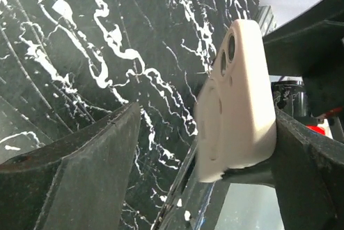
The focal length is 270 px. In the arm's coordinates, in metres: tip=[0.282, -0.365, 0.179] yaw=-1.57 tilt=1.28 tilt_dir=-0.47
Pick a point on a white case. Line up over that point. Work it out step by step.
White case: at (240, 102)
Spot straight below the gripper: (200, 109)
Offset right in the image ~ -0.004 m
Offset up in the image ~ 0.003 m
Image right, in the arm's axes = (cos(yaw), sin(yaw)) = (cos(-1.57), sin(-1.57)) = (0.001, -1.000)
Image up, in the arm's axes = (-sin(yaw), cos(yaw)) = (1.000, 0.001)
Move = offset right * image right + offset up * image up = -0.004 * (0.001, -1.000) + 0.003 * (1.000, 0.001) = (0.003, 0.004) m
New position = tip + move = (0.282, -0.365) + (0.003, 0.004) = (0.285, -0.361) m
Length of the move = sqrt(0.003**2 + 0.004**2) = 0.005 m
Lined up before moving (within 0.02 m)? 0.005 < 0.02, so yes
